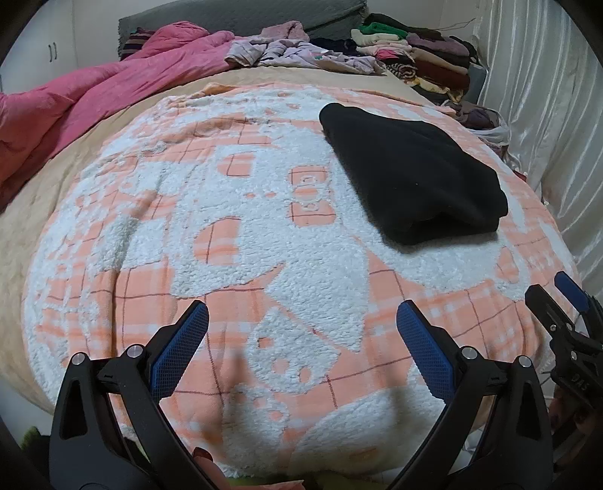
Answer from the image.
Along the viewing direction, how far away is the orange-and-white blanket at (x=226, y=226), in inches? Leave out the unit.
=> 8.3
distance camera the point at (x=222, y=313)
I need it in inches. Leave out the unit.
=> 6.2
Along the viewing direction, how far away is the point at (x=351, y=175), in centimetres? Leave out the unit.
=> 27.8
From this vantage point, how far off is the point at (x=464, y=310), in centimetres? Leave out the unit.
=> 17.5
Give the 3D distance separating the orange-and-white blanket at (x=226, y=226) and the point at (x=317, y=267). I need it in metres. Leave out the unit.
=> 0.093
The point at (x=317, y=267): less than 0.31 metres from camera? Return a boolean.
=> True
